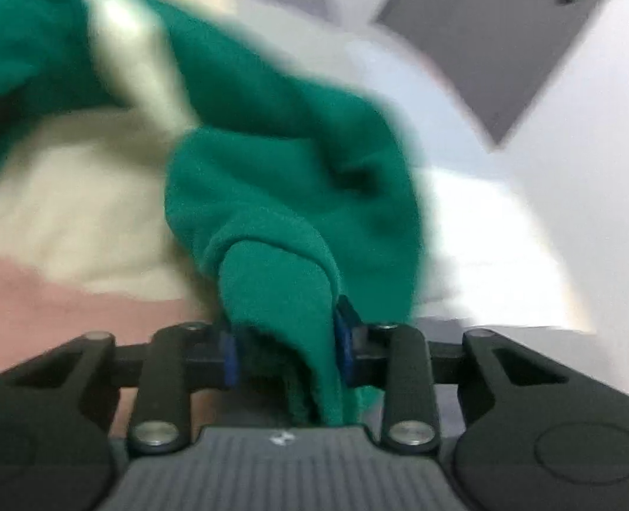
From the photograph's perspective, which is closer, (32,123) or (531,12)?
(32,123)

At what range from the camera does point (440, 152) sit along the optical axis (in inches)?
15.38

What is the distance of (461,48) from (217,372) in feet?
4.49

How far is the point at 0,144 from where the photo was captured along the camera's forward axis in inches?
6.79

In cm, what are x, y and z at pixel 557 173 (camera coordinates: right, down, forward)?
(56.0, -16.9, 88.6)

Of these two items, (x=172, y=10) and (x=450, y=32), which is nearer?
(x=172, y=10)

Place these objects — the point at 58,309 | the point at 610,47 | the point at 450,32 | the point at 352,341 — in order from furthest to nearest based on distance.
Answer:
1. the point at 450,32
2. the point at 610,47
3. the point at 58,309
4. the point at 352,341

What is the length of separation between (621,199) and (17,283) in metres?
0.96

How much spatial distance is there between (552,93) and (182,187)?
1.02 metres

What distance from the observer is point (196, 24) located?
20.6cm

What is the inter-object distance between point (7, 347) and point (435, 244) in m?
0.24

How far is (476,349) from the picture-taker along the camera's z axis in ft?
0.29

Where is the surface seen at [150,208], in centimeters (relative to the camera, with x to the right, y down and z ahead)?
(-7.7, -2.1, 19.7)

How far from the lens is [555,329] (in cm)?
28.5

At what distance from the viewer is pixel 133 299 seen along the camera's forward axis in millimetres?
163

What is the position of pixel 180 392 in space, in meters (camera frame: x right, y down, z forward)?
(-0.022, 0.024, 0.070)

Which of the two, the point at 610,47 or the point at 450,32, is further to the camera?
the point at 450,32

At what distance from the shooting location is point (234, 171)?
190 millimetres

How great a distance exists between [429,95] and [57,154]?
43.1cm

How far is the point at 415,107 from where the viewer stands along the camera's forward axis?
1.437ft

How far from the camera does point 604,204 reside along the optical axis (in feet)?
2.53

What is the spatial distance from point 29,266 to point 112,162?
7.9 cm

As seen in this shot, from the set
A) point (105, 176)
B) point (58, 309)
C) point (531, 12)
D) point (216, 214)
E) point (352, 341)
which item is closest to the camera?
point (352, 341)
